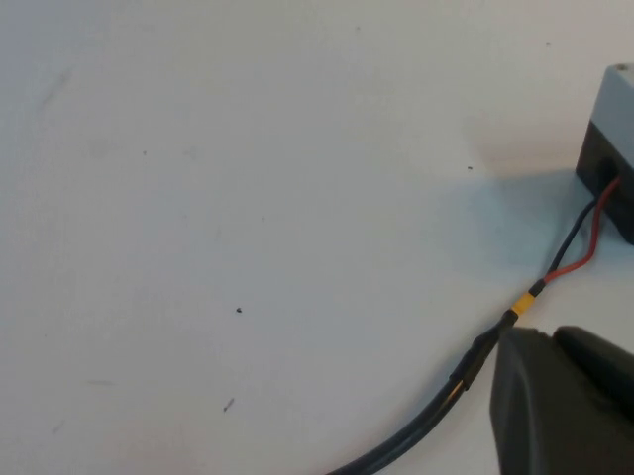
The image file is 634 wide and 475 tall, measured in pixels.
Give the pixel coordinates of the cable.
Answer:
(427, 427)

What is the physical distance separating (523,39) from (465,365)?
0.32m

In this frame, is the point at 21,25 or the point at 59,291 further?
the point at 21,25

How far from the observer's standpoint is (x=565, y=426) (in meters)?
0.08

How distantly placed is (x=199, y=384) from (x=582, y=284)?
189 millimetres

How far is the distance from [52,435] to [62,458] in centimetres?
1.4

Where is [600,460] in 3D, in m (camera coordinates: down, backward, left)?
(0.026, -0.072, -0.033)

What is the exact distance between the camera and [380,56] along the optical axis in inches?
19.34

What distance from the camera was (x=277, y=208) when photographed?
0.37 m

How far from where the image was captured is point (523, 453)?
0.313 feet

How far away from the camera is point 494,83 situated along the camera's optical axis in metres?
0.44

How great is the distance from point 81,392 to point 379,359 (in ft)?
0.47

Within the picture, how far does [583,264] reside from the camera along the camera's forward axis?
0.979 feet

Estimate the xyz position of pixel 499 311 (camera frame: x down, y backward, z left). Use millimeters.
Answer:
(32, -288, -86)

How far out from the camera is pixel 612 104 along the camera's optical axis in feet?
0.99

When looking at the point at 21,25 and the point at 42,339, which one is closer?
the point at 42,339

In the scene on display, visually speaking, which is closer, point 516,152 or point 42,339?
point 42,339

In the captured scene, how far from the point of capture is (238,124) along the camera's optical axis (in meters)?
0.45
